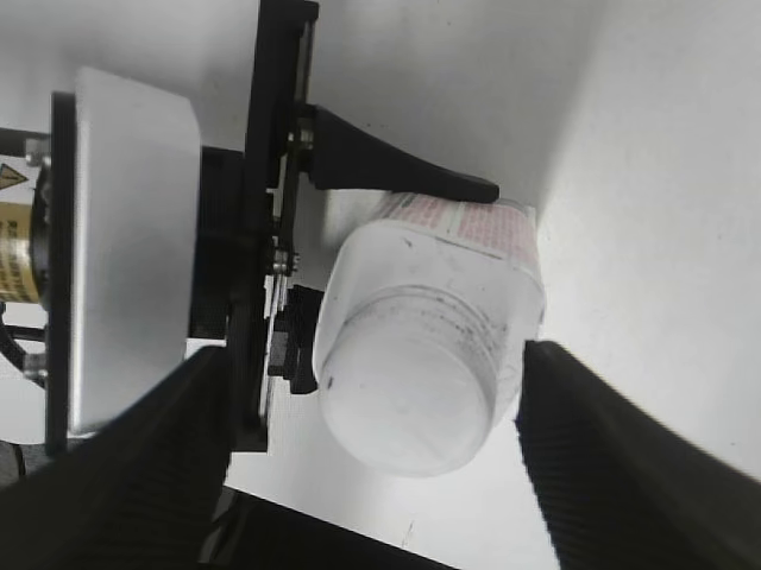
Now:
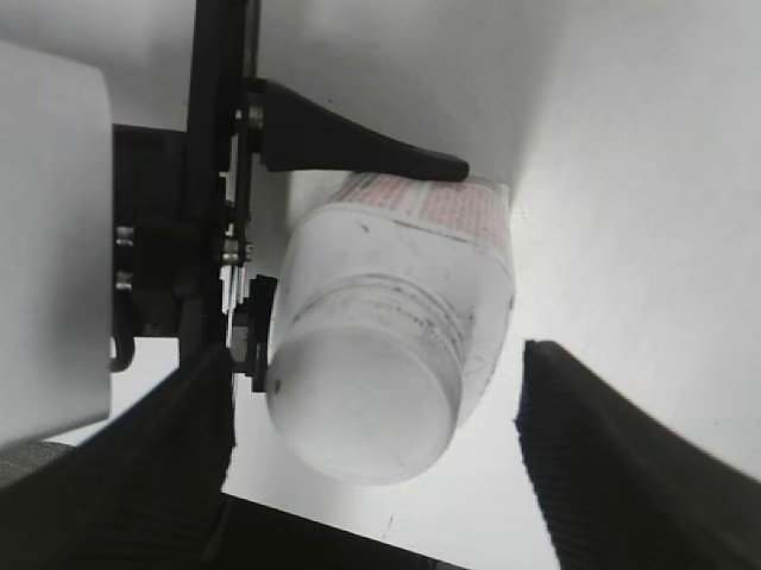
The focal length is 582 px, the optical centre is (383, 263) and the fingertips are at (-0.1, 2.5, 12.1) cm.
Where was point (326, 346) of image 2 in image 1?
[375, 348]
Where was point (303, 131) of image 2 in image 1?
[350, 153]
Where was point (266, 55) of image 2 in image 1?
[314, 82]
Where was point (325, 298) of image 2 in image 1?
[373, 305]
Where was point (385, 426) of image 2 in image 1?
[427, 423]
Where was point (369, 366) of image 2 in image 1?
[415, 367]
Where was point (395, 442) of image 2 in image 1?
[436, 437]
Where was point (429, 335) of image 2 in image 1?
[469, 342]
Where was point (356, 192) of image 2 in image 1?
[398, 211]
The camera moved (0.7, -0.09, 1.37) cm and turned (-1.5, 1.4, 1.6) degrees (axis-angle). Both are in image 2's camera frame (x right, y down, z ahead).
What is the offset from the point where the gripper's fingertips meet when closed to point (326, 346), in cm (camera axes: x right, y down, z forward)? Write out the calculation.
Match in image 1: (375, 348)
Lens distortion: small
With the camera's turn undone = (375, 348) rotated by (1.5, -1.4, -1.6) degrees = (363, 333)
Shift in x = 363 − 326 = 37 px
Pixels from centre = 363 − 383 = -20 px
Depth = (focal length × move right − pixels from centre × move ahead) ÷ shift = (582 × 0.7 − (-20) × 1.37) ÷ 37 = (407.4 − (-27.4)) ÷ 37 = 434.8 ÷ 37 = 11.8 cm
Right of the camera = (x − centre x) × depth ÷ focal length = (326 − 383) × 11.8 ÷ 582 = -1.2 cm
Down from the camera = (y − centre y) × depth ÷ focal length = (346 − 263) × 11.8 ÷ 582 = 1.7 cm
From the fingertips = (right, down, depth) − fingertips = (-1.2, 1.7, 11.8) − (-0.1, 2.5, 12.1) = (-1.1, -0.8, -0.3) cm
Is that point where the fingertips would close? yes
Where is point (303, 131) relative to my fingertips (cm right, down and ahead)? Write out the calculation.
Match in image 1: (350, 153)
Lens distortion: small
With the camera's turn undone = (350, 153) rotated by (1.5, -1.4, -1.6) degrees = (332, 138)
Shift in x = 332 − 303 = 29 px
Pixels from centre = 332 − 383 = -51 px
Depth = (focal length × move right − pixels from centre × move ahead) ÷ shift = (582 × 0.7 − (-51) × 1.37) ÷ 29 = (407.4 − (-69.87)) ÷ 29 = 477.27 ÷ 29 = 16.5 cm
Right of the camera = (x − centre x) × depth ÷ focal length = (303 − 383) × 16.5 ÷ 582 = -2.3 cm
Down from the camera = (y − centre y) × depth ÷ focal length = (131 − 263) × 16.5 ÷ 582 = -3.7 cm
From the fingertips = (right, down, depth) − fingertips = (-2.3, -3.7, 16.5) − (-0.1, 2.5, 12.1) = (-2.2, -6.2, 4.4) cm
Is that point where the fingertips would close? no
